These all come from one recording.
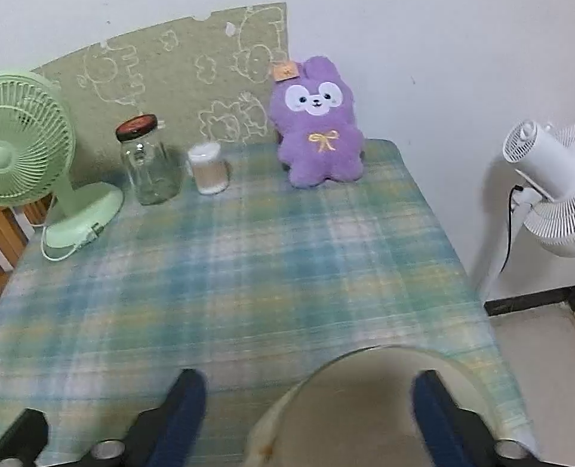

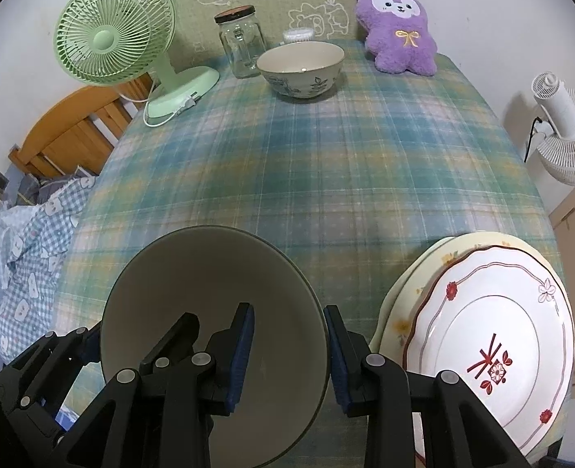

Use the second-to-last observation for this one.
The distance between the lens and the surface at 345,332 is 0.37 meters.
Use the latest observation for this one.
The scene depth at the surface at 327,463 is 0.14 meters.
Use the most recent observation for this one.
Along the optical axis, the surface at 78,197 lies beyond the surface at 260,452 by 0.60 meters.
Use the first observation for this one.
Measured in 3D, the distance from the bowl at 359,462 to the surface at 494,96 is 0.74 meters.
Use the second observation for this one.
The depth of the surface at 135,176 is 0.34 meters.
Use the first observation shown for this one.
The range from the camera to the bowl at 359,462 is 0.16 meters.
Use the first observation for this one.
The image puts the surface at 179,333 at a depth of 0.39 meters.
